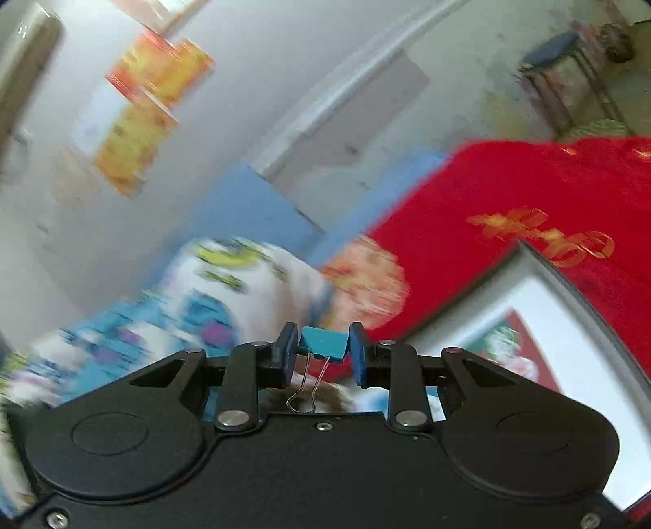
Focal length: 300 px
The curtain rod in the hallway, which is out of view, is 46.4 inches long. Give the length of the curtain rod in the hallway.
The curtain rod in the hallway is 46.4 inches long.

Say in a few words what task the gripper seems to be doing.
Moving a binder clip

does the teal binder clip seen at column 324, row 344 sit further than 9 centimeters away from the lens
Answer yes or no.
Yes.

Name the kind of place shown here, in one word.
Bedroom

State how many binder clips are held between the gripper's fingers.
There is one binder clip between the fingers.

